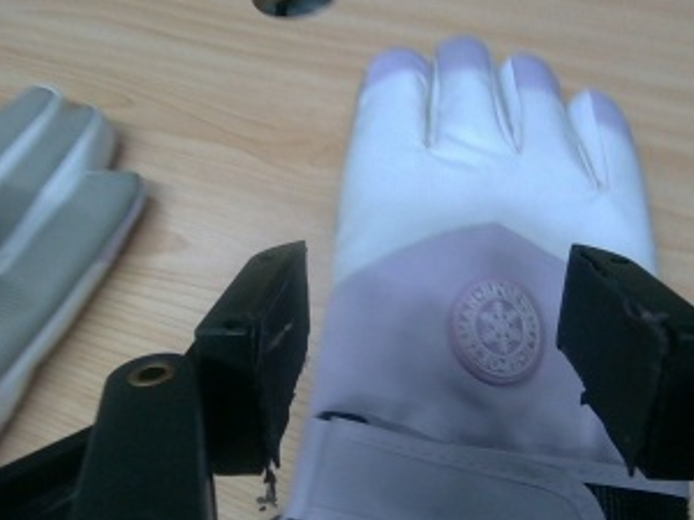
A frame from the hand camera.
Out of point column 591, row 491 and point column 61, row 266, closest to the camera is point column 591, row 491.
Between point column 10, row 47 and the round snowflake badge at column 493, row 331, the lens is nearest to the round snowflake badge at column 493, row 331.
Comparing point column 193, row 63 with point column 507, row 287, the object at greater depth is point column 193, row 63.
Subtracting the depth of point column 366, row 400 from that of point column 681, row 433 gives -6.7 cm.
